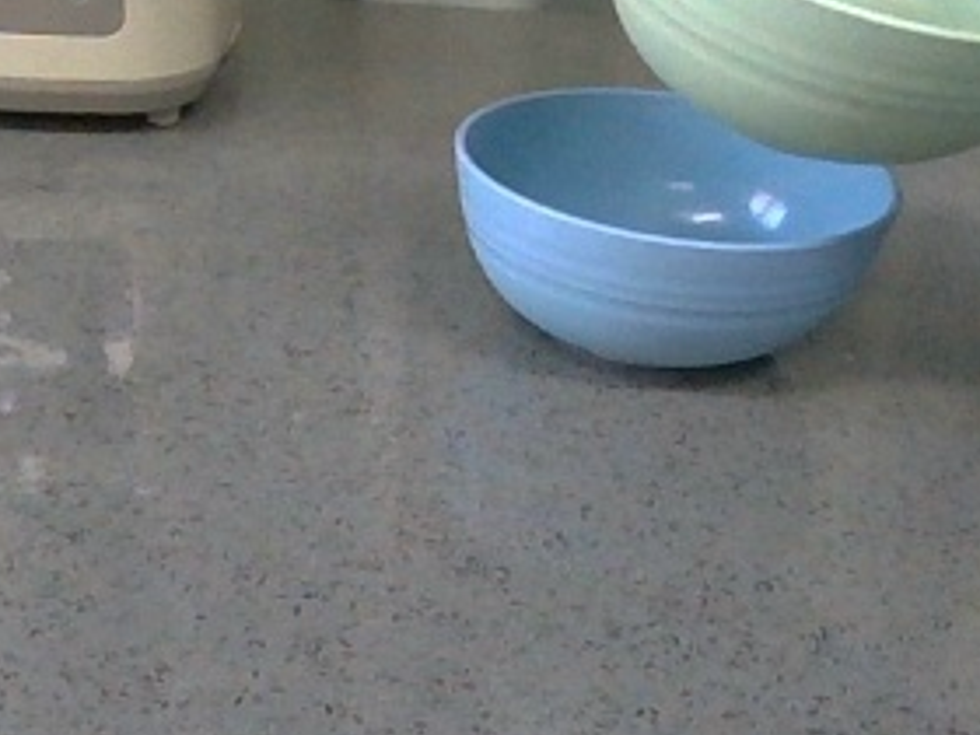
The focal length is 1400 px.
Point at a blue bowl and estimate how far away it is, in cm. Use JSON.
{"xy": [663, 243], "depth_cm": 36.5}
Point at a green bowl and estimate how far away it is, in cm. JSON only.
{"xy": [887, 43], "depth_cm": 33.3}
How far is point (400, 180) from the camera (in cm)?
55.5
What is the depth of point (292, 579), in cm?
32.9
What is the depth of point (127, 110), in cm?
57.5
